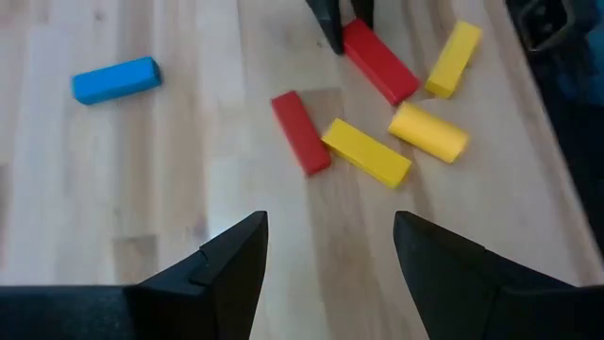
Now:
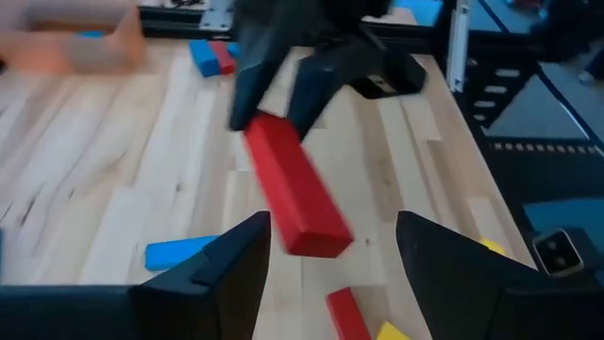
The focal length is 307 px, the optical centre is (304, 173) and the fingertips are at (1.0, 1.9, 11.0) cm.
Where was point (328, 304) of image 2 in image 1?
[273, 108]
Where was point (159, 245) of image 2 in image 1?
[87, 75]
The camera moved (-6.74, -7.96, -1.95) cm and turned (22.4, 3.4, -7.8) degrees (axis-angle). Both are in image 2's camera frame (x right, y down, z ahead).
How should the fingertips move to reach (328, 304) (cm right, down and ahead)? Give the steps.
Same point in image 1: (273, 108)
Lens distortion: small
Corrected for the turn = (273, 108) rotated by (-22.4, -3.4, 7.8) degrees = (255, 224)
Shift in y = 224 - 304 = -80 px
Pixels from centre = 224 - 173 = 51 px
Depth = (focal length × move down - pixels from centre × move ahead) / shift = (307 × (-7.96) - 51 × (-1.95)) / (-80) = (-2443.72 - (-99.45)) / (-80) = -2344.27 / (-80) = 29.3 cm
Right of the camera = (x - centre x) × depth / focal length = (328 - 304) × 29.3 / 307 = 2.3 cm
Down from the camera = (y - centre y) × depth / focal length = (304 - 173) × 29.3 / 307 = 12.5 cm
Offset = (right, down, depth) - fingertips = (2.3, 12.5, 29.3) - (1.0, 1.9, 11.0) = (1.3, 10.6, 18.3) cm
Between the fingers? no
